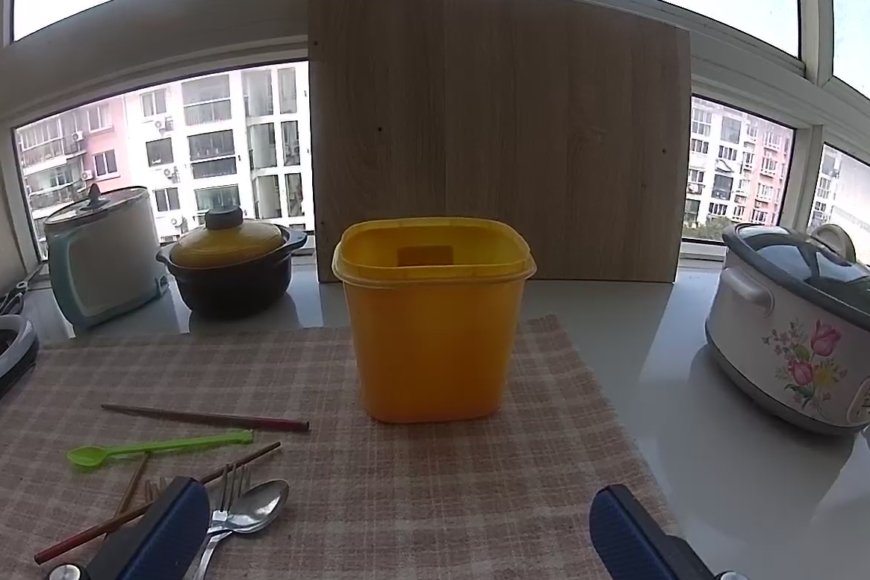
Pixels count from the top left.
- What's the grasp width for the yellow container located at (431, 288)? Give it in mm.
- About 120 mm, judging by the image.
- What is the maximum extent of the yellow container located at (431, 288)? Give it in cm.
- Around 17.4 cm long.
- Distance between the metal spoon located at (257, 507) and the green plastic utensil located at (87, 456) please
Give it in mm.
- About 177 mm, straight-line.
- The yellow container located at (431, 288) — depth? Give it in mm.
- Looks like 302 mm.
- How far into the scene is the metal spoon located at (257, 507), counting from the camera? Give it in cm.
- Roughly 29.4 cm.
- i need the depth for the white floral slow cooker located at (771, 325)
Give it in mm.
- Roughly 326 mm from the viewpoint.
